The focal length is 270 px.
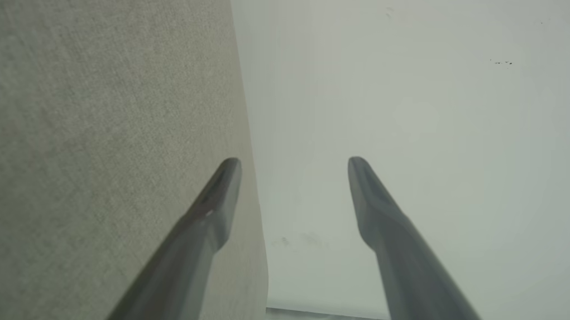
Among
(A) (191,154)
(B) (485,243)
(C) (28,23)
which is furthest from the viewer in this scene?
(B) (485,243)

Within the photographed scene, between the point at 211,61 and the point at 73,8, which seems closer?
the point at 73,8

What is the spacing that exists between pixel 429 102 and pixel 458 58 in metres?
0.110

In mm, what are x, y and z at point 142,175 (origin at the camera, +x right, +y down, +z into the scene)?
(-90, 9, 178)

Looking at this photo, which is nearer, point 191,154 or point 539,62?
point 191,154

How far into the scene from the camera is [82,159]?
13.8cm

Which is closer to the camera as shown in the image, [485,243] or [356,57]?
[356,57]

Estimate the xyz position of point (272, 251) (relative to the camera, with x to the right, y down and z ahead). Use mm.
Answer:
(-44, 338, 1037)

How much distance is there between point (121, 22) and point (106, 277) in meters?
0.143

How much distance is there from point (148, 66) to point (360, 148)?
60.6cm

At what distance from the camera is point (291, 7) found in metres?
0.533

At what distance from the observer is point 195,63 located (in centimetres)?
22.9

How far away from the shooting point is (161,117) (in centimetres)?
19.1

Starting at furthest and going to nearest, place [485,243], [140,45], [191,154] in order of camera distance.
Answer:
1. [485,243]
2. [191,154]
3. [140,45]

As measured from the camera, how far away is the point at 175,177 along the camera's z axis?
212 millimetres

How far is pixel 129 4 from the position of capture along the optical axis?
0.155 meters

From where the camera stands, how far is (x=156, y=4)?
17.5cm

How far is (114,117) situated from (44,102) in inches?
1.45

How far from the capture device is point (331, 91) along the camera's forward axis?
62.8cm

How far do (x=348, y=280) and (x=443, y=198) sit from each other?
0.529 meters

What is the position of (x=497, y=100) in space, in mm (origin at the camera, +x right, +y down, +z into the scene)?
(485, -135, 574)

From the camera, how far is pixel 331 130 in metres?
0.690

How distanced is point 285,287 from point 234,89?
1.075m
